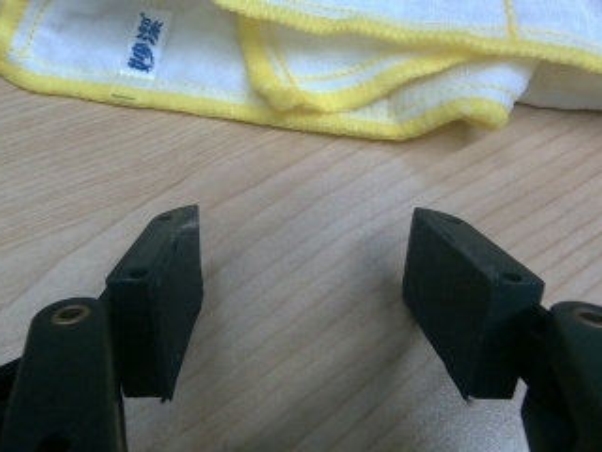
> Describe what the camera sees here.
Two dark gripper fingers reach in from the left and right over a light wood-grain surface. Beyond them, a white cloth with yellow edging lies folded along the top of the view, with a small label on it.
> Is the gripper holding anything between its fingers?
No, the space between the fingers is empty.
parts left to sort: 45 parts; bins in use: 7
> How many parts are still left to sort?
There are 45 parts left to sort.
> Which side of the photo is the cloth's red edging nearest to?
The edging is yellow, not red; it's nearest the top.
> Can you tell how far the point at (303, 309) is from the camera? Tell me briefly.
Maybe 10.5 cm.
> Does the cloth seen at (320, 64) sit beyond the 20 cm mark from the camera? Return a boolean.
false
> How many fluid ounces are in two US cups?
Two US cups hold 16 US fluid ounces.
